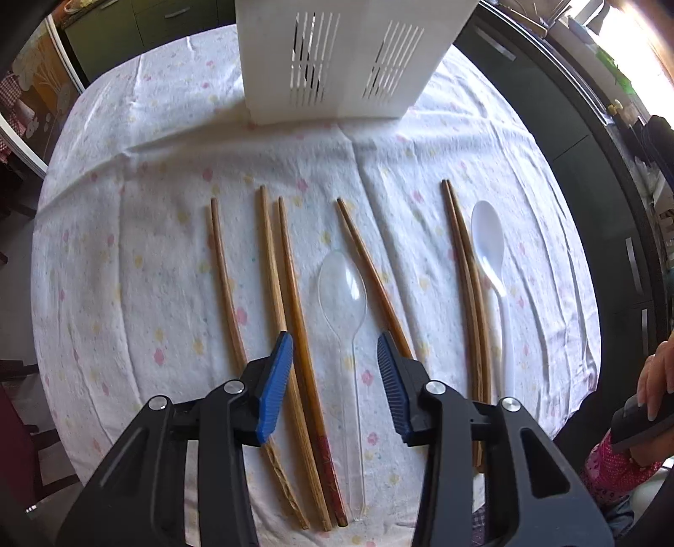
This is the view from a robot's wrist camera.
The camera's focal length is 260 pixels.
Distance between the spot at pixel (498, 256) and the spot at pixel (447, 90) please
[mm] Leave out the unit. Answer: 201
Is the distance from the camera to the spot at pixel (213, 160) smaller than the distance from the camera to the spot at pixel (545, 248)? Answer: yes
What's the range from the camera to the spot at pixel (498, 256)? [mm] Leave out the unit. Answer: 175
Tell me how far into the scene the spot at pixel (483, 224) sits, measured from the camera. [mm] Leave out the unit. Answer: 179
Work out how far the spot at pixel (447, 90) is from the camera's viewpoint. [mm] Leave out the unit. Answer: 219
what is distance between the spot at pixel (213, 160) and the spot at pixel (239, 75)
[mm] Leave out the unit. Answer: 110
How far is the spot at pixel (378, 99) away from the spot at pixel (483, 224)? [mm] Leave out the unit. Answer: 127
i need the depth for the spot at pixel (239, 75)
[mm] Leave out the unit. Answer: 177
